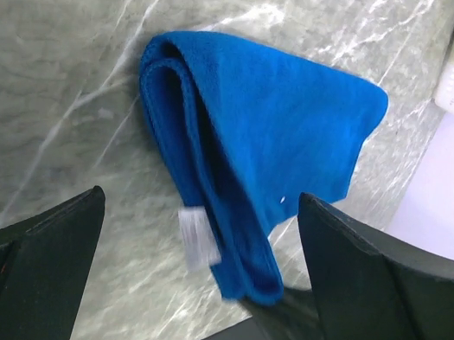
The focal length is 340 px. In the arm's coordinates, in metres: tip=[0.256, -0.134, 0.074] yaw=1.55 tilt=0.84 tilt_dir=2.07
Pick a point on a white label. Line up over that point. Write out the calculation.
White label: at (200, 242)
Going straight down, the gripper lands at: (123, 147)
Offset right in the picture ≈ -0.005 m (measured parallel to the ground, though from here the point appears right of the landing spot)
Offset up in the picture ≈ -0.020 m
Picture right, in the arm's axes = (cos(yaw), sin(yaw)) = (cos(1.55), sin(1.55)) = (0.021, 1.000)
Picture up, in the arm's axes = (-sin(yaw), cos(yaw)) = (-1.000, 0.021)
Move = offset right × picture right + offset up × picture up = -0.005 × (0.021, 1.000) + (-0.020) × (-1.000, 0.021) = (0.020, -0.005) m
Target = tip + move = (0.256, -0.134) + (0.020, -0.005) = (0.276, -0.139) m
Distance to move = √(0.020² + (-0.005)²) = 0.021 m
Lined up before the move (within 0.02 m)? 0.021 ≥ 0.02, so no
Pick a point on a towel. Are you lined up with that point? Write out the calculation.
Towel: at (255, 125)
Going straight down, the gripper lands at: (123, 147)
Offset right in the picture ≈ 0.093 m
Offset up in the picture ≈ -0.007 m (measured parallel to the ground, though from here the point appears above the landing spot)
Picture right, in the arm's axes = (cos(yaw), sin(yaw)) = (cos(1.55), sin(1.55)) = (0.021, 1.000)
Picture up, in the arm's axes = (-sin(yaw), cos(yaw)) = (-1.000, 0.021)
Move = offset right × picture right + offset up × picture up = 0.093 × (0.021, 1.000) + (-0.007) × (-1.000, 0.021) = (0.009, 0.093) m
Target = tip + move = (0.256, -0.134) + (0.009, 0.093) = (0.265, -0.041) m
Distance to move = √(0.009² + 0.093²) = 0.093 m
Lined up (within 0.02 m)? 0.093 ≥ 0.02, so no
